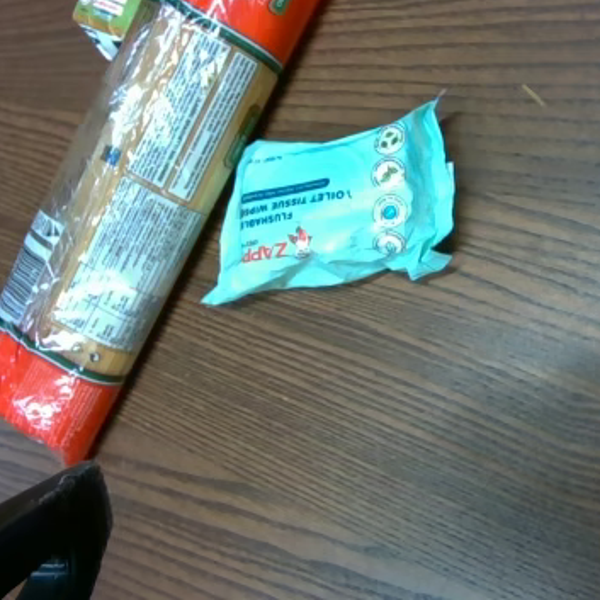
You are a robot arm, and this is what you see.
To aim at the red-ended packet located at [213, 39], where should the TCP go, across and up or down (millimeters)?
75 millimeters to the left, 72 millimeters up
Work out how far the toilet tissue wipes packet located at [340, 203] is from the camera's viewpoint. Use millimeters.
about 229 millimeters
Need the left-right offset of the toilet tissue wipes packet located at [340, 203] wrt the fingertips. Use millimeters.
14 millimeters to the left
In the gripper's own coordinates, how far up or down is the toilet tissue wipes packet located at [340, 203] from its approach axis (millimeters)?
9 millimeters up
